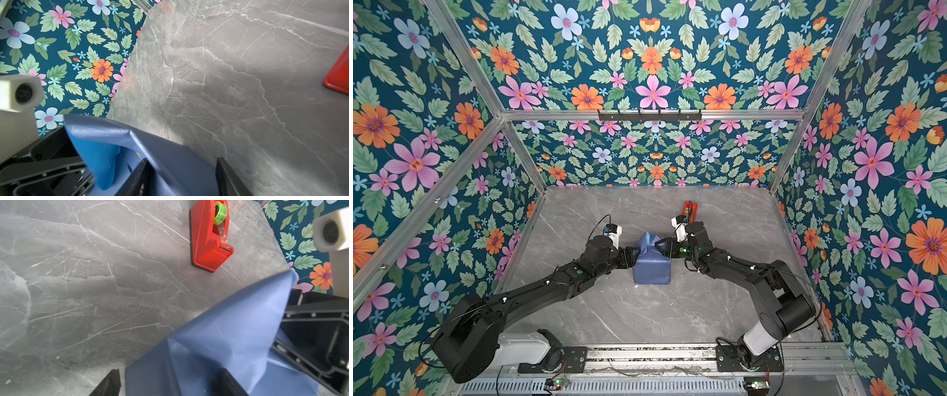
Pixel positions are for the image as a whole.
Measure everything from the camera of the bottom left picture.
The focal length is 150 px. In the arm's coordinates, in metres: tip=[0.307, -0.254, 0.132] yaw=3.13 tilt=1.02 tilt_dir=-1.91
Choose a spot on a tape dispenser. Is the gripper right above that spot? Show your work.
Tape dispenser: pixel (205, 247)
Going straight down, the gripper lands at: (168, 378)
Error right in the image ~ 0.119 m
Error up in the image ~ 0.205 m
Image right, in the arm's axes = (cos(yaw), sin(yaw)) = (cos(3.13), sin(3.13)) = (-1.000, 0.012)
Image up, in the arm's axes = (-sin(yaw), cos(yaw)) = (-0.012, -1.000)
Move = error right * image right + error up * image up = 0.119 * (-1.000, 0.012) + 0.205 * (-0.012, -1.000) = (-0.121, -0.204) m
Goal = tip + move = (0.307, -0.254) + (-0.121, -0.204) = (0.186, -0.458) m
Length of the move = sqrt((-0.121)**2 + (-0.204)**2) = 0.237 m
Lined up (within 0.02 m)? 0.237 >= 0.02, so no
